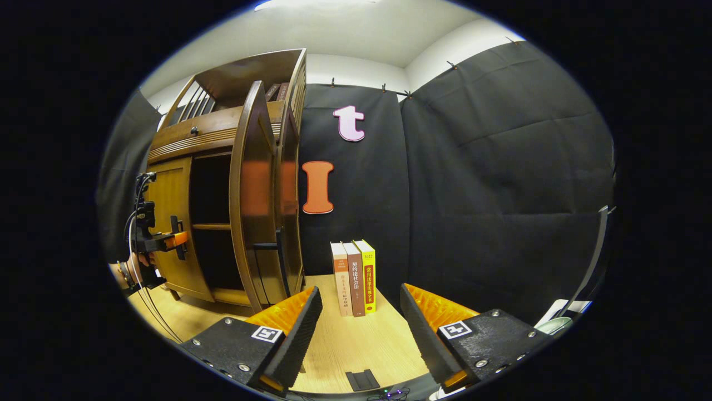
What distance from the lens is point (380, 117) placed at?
1107 millimetres

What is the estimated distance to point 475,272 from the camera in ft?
2.140

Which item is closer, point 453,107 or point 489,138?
point 489,138

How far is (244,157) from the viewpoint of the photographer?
147mm

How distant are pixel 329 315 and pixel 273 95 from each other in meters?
1.078

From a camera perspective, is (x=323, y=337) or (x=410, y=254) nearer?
(x=323, y=337)

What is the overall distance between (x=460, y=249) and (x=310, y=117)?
122.5cm

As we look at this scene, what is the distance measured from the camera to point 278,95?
1.990ft

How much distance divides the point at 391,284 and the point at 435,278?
0.316 metres

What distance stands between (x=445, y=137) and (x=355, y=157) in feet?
1.827

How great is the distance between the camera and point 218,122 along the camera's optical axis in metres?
0.363

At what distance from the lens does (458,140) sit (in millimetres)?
763

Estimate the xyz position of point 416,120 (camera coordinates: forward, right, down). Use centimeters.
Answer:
(104.7, 40.6, -65.1)

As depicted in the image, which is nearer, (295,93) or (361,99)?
(295,93)

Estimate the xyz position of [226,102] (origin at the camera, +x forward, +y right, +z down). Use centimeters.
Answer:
(70.4, -82.1, -72.4)

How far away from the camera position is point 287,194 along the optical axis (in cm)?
55.4

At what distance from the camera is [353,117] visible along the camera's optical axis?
1.053m
